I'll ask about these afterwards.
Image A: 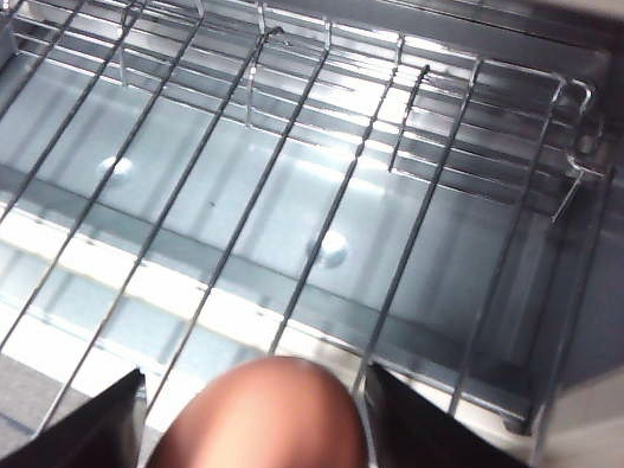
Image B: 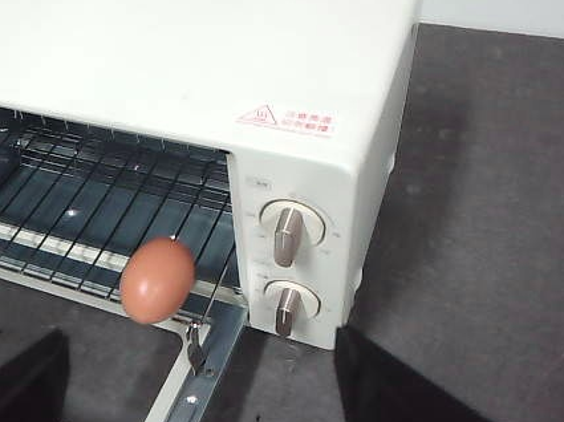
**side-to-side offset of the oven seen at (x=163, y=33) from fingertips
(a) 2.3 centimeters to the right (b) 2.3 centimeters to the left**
(b)

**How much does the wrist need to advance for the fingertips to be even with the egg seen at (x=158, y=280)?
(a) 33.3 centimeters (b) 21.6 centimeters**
(b)

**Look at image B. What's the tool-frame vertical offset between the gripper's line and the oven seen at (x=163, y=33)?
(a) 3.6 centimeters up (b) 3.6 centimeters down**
(a)

